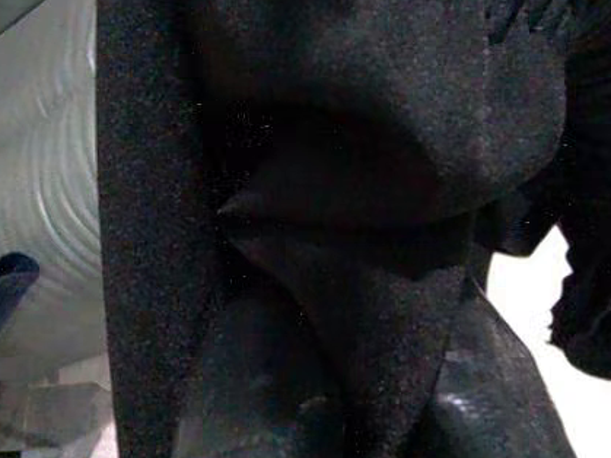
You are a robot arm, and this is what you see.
1. Distance between the point at (461, 220) and the point at (296, 35) please
A: 14 millimetres
B: 26 millimetres
B
2. the point at (73, 292) further than 300 millimetres from cam
A: No
B: Yes
B
3. How far is the point at (296, 35) from me, looking through this camera?
A: 125 millimetres
B: 59 millimetres
B
4. Compare the depth of the point at (344, 457) and the point at (85, 385); which is closer to the camera?
A: the point at (344, 457)
B: the point at (85, 385)
A
